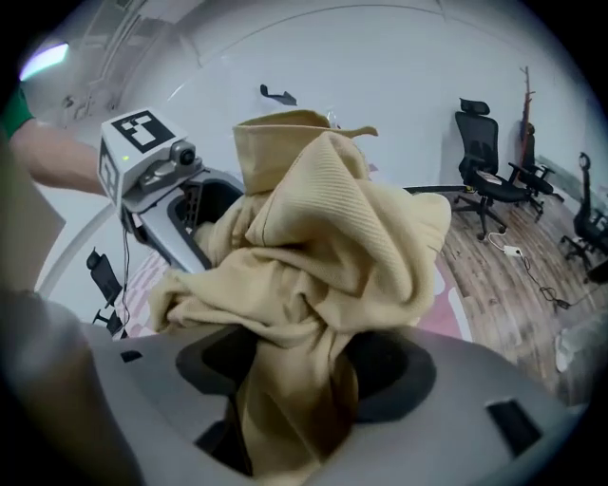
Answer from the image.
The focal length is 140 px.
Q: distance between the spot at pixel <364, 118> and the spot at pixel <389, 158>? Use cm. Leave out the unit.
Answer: 49.2
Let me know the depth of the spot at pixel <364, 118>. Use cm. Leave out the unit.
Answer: 104.6
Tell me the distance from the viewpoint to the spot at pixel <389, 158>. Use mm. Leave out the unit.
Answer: 1268
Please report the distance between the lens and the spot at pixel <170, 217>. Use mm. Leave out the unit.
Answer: 96
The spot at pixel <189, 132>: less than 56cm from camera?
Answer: no
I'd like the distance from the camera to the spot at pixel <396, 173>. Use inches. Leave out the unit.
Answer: 53.8
